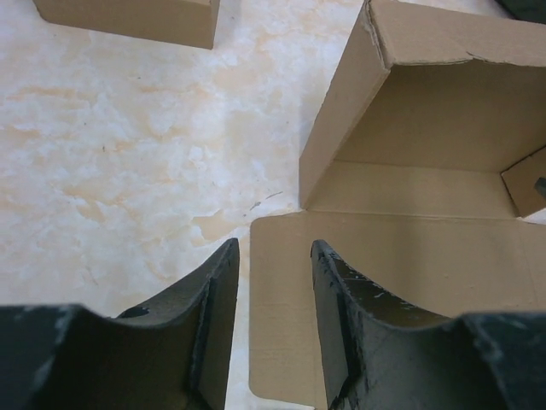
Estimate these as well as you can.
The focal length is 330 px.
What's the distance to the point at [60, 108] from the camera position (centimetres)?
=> 33.5 centimetres
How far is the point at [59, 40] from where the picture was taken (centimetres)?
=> 36.0 centimetres
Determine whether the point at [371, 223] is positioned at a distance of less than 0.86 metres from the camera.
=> Yes
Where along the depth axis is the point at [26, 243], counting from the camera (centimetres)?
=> 28.8 centimetres
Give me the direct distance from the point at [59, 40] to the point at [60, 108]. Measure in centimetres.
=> 8.7 centimetres
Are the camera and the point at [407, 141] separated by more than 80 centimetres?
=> No
